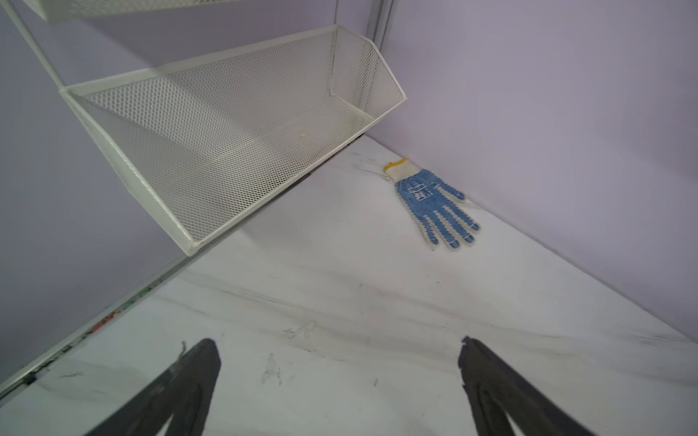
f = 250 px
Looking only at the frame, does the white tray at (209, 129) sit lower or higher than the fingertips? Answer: The white tray at (209, 129) is higher in the frame.
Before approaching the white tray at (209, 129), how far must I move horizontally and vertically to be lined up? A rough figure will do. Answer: I'd say 15 centimeters to the left and 4 centimeters up.
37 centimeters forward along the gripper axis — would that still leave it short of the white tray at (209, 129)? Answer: no
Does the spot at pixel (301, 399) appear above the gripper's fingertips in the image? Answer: No.
